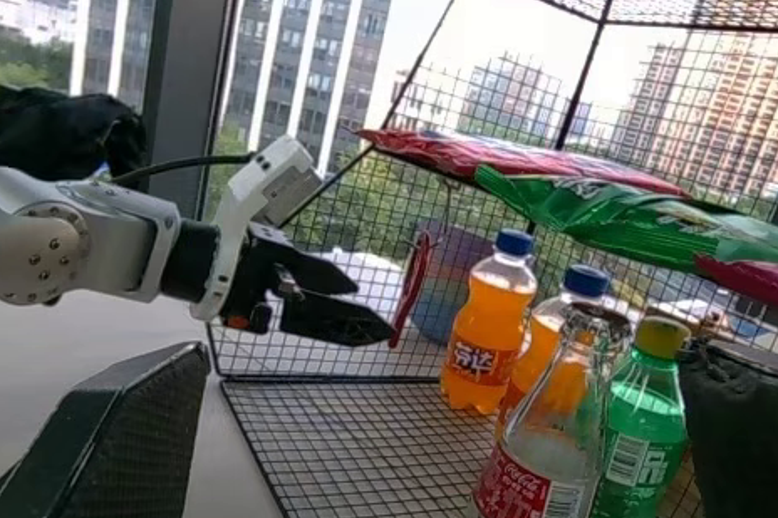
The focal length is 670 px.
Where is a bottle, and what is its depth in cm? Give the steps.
Pixel: (490, 322)
Opposite edges: (470, 407), (514, 229)
Apparent size = sqrt((514 - 470)^2 + (407 - 229)^2) = 183 px
Real size ≈ 14.8 cm
Distance from the camera = focal length * real size / apparent size = 670 * 14.8 / 183 = 54.2 cm
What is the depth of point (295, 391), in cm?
51.8
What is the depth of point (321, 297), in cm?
40.7
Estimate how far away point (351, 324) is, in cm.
41.7
